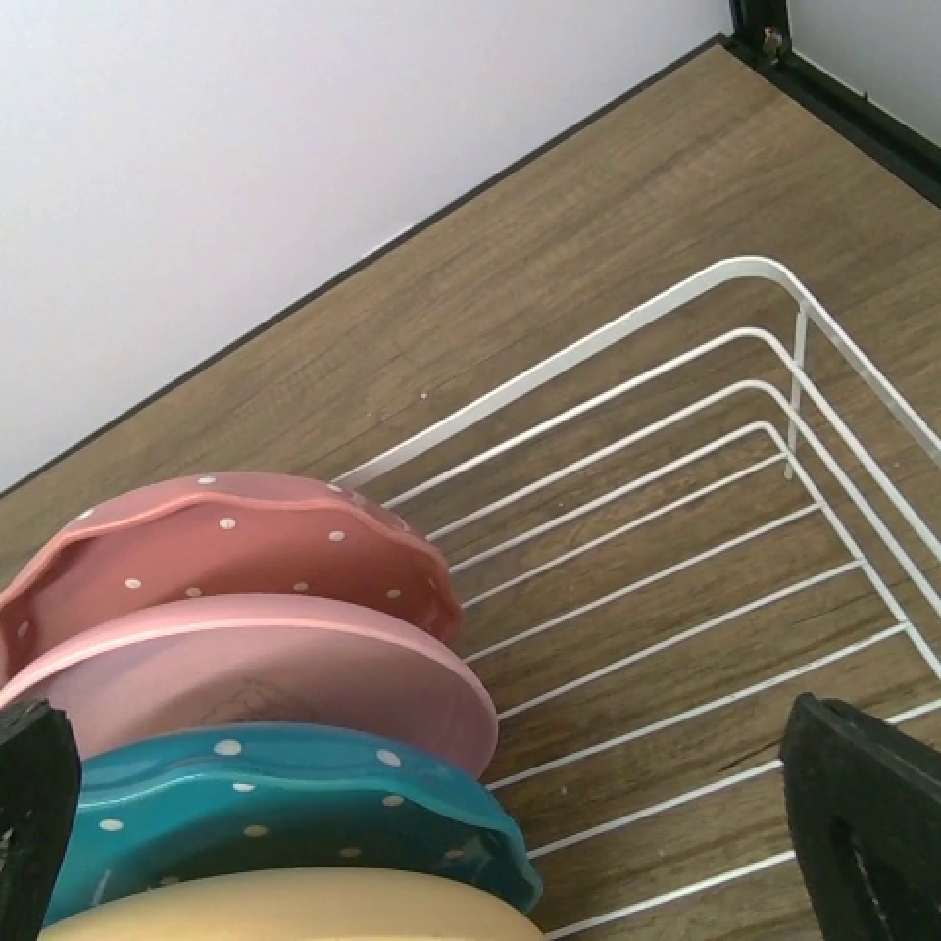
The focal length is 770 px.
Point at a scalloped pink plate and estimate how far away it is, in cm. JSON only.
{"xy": [216, 534], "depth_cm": 29.6}
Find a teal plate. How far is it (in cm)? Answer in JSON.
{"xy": [259, 794], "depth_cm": 21.3}
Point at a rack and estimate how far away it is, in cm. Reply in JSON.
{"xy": [804, 449], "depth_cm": 36.9}
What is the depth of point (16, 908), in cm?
8.2
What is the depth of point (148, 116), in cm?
53.5
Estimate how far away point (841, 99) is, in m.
0.535
